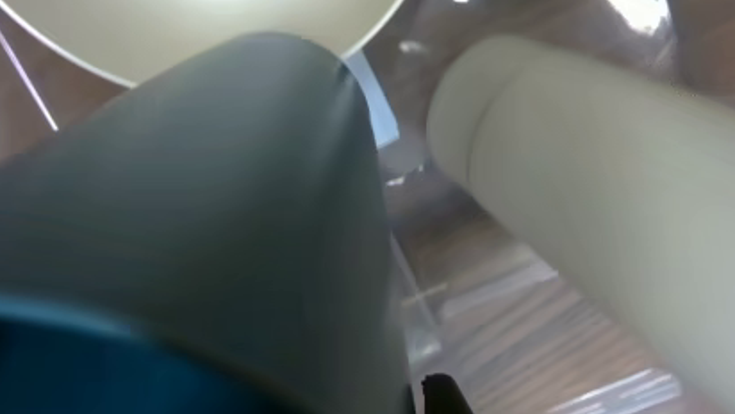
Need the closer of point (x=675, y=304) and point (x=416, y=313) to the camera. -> Point (x=675, y=304)
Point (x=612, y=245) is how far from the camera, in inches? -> About 5.8 in
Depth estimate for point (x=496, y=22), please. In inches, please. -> About 10.9 in
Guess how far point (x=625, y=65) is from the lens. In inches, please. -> About 10.8 in
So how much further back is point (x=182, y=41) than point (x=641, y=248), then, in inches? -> About 3.9 in
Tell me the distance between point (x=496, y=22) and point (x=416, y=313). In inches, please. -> About 6.3 in
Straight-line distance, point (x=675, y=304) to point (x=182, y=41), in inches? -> About 7.9 in
